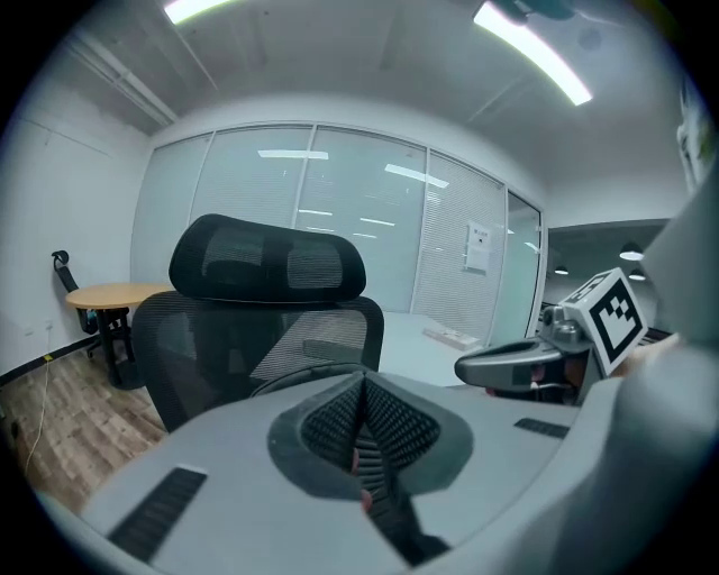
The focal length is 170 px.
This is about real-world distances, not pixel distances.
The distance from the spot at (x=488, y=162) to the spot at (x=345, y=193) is 1.6 m.
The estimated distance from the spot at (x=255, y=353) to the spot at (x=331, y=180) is 1.3 m.
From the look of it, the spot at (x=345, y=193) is 1.2 m from the camera.
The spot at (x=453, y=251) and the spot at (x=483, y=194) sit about 0.7 m from each other.
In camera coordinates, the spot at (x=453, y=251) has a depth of 1.4 m.
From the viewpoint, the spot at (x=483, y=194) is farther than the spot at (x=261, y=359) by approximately 1.1 m.
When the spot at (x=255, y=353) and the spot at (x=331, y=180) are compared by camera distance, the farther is the spot at (x=331, y=180).
